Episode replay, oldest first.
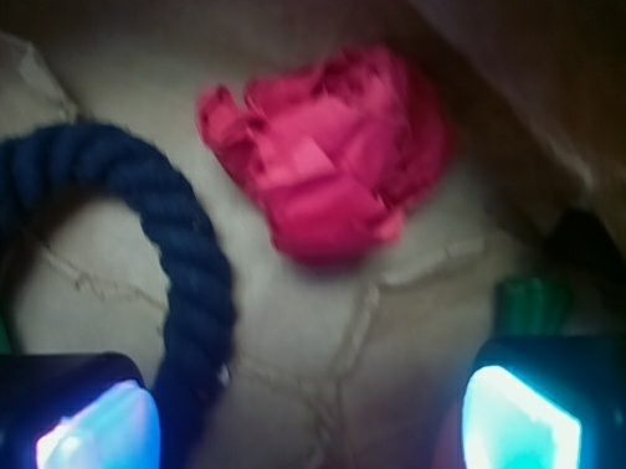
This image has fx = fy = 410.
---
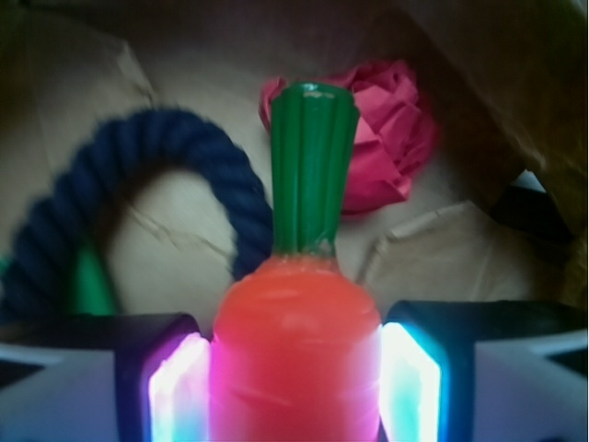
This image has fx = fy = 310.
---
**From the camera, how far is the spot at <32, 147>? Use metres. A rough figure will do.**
0.12

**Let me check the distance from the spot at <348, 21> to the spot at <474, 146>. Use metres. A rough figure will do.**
0.07

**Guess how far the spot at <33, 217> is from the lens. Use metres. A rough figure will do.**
0.08

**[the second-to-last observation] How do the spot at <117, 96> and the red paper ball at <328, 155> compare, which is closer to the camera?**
red paper ball at <328, 155>

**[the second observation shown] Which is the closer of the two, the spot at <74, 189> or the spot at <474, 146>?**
spot at <74, 189>

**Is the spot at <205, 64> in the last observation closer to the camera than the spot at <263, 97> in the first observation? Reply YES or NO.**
NO

